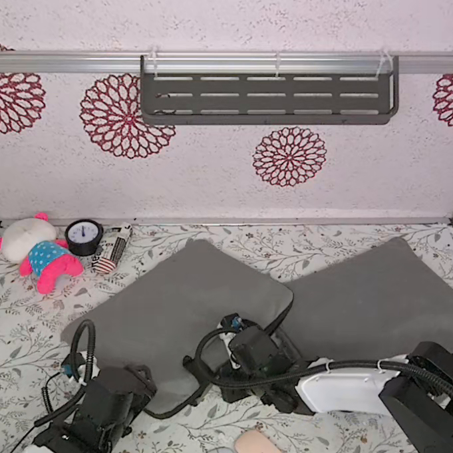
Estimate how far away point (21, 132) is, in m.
1.081
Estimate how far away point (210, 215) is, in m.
1.274
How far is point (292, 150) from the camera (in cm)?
113.6
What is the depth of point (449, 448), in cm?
49.7
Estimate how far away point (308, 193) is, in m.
1.235
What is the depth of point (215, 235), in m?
1.220
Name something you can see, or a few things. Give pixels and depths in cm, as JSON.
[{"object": "black round gauge", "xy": [84, 238], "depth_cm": 116.8}, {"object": "pink white plush toy", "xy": [35, 243], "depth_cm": 109.9}, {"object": "small striped tool", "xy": [112, 253], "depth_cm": 112.8}]
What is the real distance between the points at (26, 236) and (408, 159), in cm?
89.6
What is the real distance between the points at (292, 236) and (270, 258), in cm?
9.5
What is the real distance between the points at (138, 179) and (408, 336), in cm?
69.0
